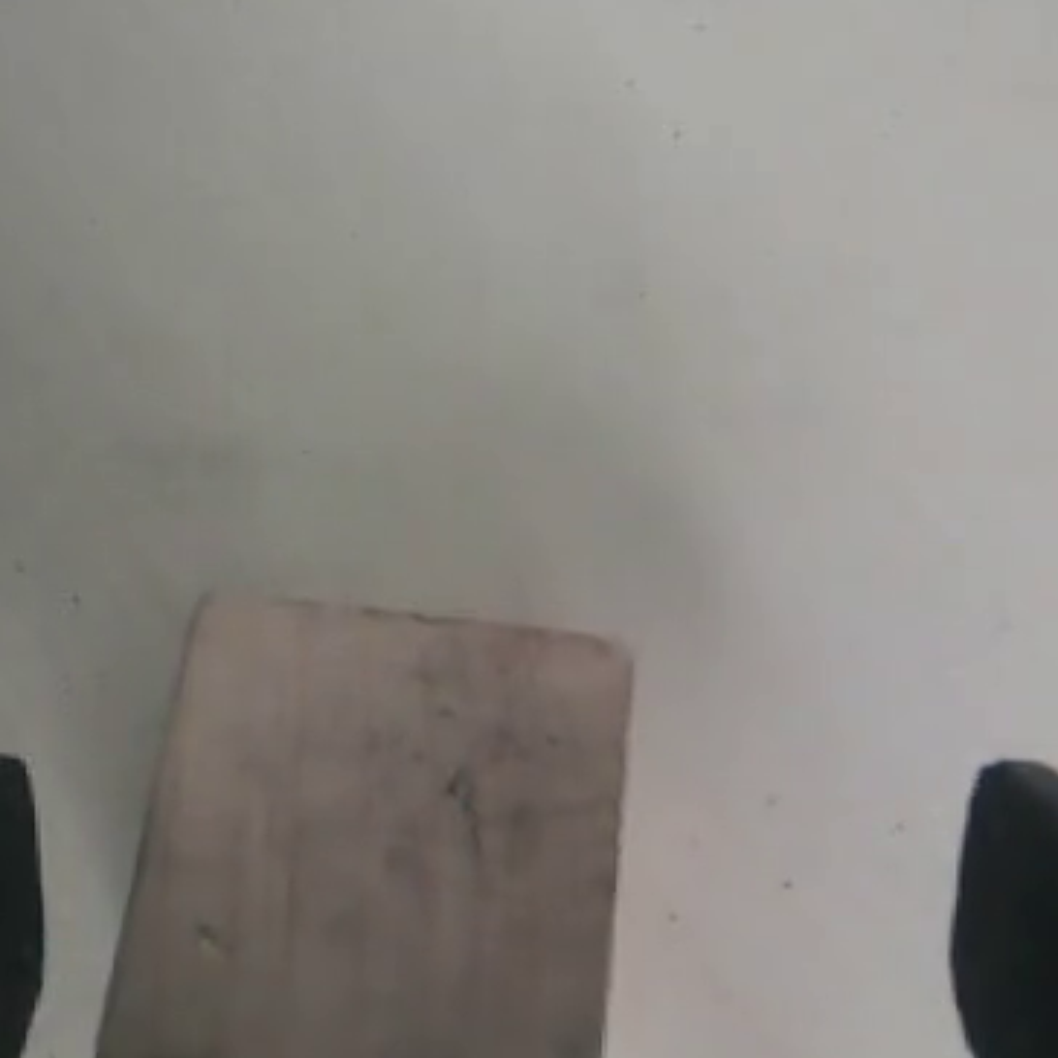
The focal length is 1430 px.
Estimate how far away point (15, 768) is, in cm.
11.4
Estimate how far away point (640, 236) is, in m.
0.19
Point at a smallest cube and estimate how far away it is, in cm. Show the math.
Pixel: (376, 864)
Edge pixels: (143, 832), (615, 897)
Apparent span = sqrt((615 - 143)^2 + (897 - 832)^2) = 476 px
True span ≈ 3.9 cm
Depth = focal length * true span / apparent span = 1430 * 3.9 / 476 = 11.7 cm
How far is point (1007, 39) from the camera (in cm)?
20.4
